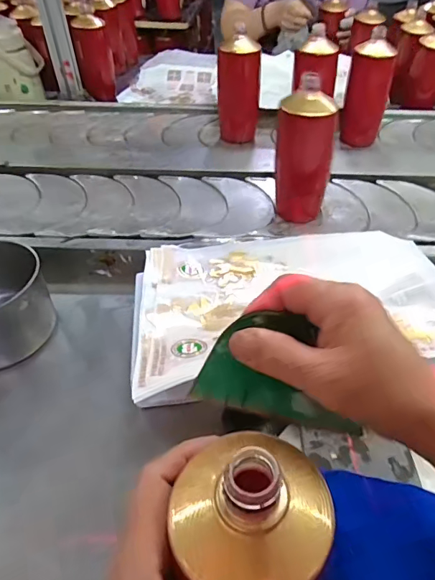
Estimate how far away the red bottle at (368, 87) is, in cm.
84.7
